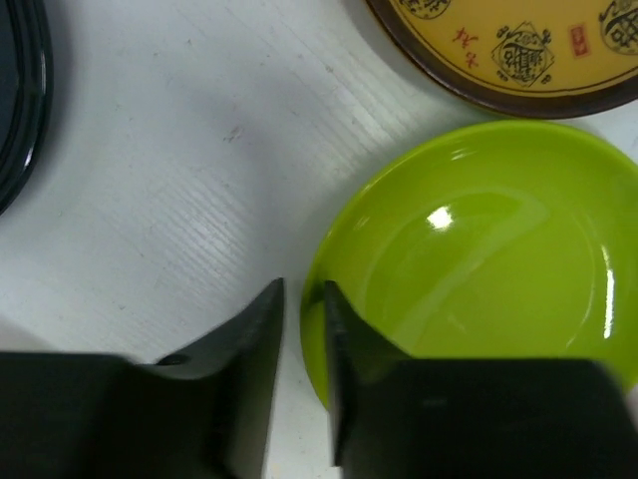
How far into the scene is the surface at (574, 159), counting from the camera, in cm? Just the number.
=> 14
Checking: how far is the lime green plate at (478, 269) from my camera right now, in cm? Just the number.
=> 16
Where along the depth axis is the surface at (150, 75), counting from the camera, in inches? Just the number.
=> 5
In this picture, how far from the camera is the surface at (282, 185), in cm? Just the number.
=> 15
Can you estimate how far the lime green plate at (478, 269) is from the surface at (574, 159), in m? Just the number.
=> 0.05
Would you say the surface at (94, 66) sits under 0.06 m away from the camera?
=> No
